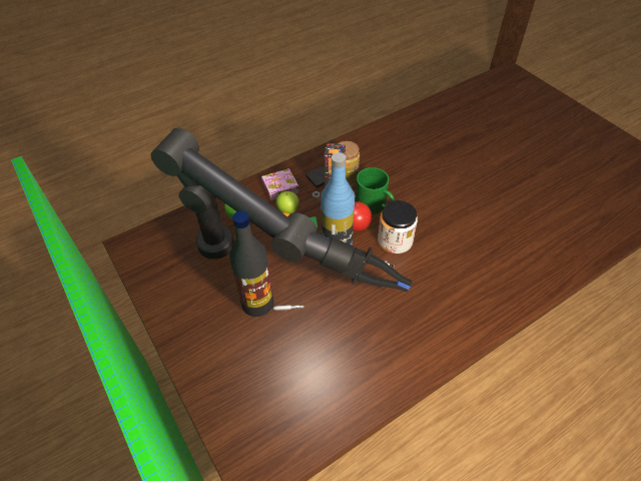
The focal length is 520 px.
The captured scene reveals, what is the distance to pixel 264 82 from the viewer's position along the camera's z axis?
2.850 meters

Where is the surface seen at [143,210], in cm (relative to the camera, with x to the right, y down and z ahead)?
(-77.3, -12.9, 225.6)

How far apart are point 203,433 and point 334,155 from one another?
0.615 m

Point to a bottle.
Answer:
[338,203]

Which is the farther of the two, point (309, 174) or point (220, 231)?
point (309, 174)

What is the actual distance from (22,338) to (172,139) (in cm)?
125.0

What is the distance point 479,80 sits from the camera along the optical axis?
5.739 feet

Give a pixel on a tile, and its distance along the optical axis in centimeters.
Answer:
(316, 176), 145.1 centimeters

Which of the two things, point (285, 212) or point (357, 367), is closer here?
point (357, 367)

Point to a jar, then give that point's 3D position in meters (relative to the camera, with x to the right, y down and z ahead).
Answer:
[397, 226], at (0.180, -0.032, 1.211)

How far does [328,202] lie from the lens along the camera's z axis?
1138 millimetres

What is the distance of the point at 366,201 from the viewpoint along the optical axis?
1.341 meters

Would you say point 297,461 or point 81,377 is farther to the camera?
point 81,377

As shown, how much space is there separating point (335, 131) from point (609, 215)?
1479 millimetres

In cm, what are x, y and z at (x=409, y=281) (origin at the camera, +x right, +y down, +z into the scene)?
(18.7, 8.6, 109.0)

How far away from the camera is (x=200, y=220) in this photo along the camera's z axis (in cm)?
120.4

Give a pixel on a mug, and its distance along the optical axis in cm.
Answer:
(373, 181), 138.9 cm

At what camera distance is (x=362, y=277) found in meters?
1.089

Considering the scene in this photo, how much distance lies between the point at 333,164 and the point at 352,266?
0.703ft

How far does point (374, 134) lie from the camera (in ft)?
5.179

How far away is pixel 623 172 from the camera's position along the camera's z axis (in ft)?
4.790
